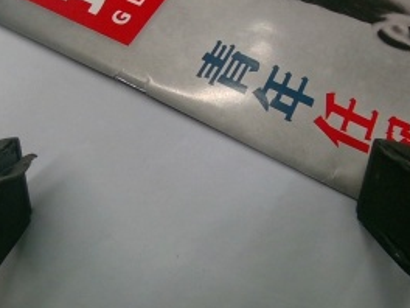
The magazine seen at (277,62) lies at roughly 11.8 centimetres from the camera.
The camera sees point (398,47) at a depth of 12.5 centimetres.
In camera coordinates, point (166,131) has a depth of 10.4 centimetres.
